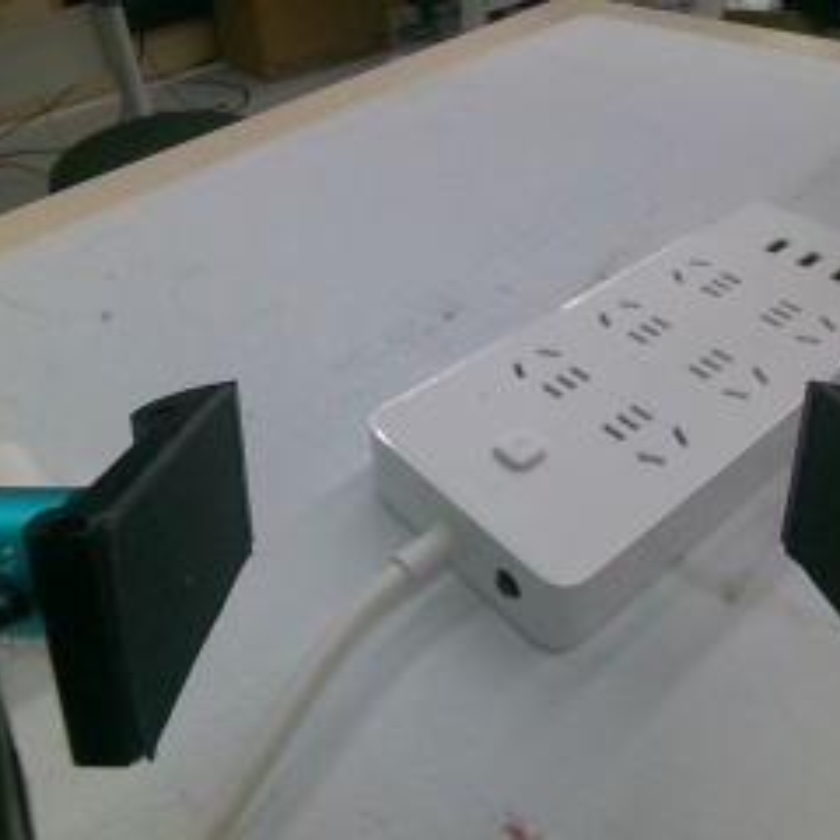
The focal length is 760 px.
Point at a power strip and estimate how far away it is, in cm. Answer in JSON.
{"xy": [582, 446], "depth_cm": 22.2}
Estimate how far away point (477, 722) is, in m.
0.192
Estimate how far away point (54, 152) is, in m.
2.062
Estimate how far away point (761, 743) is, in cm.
18.6
